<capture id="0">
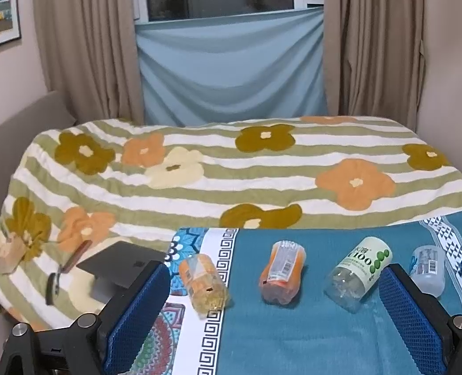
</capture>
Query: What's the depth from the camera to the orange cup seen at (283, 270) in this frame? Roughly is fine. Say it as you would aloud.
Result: three hundred seventy-one millimetres
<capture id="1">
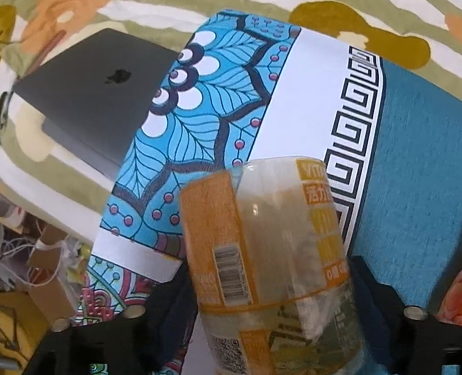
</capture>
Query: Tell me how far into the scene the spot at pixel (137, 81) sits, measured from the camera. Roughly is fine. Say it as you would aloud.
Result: three hundred twenty-one millimetres
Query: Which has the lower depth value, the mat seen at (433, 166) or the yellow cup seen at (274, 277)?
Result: the yellow cup
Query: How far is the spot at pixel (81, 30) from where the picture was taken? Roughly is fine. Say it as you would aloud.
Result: four hundred twenty millimetres
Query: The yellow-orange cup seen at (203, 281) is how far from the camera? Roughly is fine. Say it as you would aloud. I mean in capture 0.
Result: three hundred seventy-five millimetres
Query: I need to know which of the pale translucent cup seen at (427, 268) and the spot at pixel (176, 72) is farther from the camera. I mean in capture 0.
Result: the spot at pixel (176, 72)
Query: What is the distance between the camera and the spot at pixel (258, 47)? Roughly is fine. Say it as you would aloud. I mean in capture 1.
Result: one hundred fifty-six millimetres
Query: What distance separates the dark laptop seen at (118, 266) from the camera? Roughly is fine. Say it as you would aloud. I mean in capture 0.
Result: six hundred fifty-three millimetres
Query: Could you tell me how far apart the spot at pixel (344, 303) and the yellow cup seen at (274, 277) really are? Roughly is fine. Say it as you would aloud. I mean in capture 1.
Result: twenty-eight millimetres
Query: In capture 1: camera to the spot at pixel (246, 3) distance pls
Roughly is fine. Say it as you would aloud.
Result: four hundred millimetres
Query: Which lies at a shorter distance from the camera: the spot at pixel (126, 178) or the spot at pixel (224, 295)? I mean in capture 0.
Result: the spot at pixel (224, 295)
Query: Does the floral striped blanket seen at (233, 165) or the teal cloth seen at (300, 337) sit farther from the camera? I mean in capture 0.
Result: the floral striped blanket
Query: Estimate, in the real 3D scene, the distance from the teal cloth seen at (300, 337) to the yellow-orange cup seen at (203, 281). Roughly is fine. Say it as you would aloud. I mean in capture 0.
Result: one hundred sixty-one millimetres
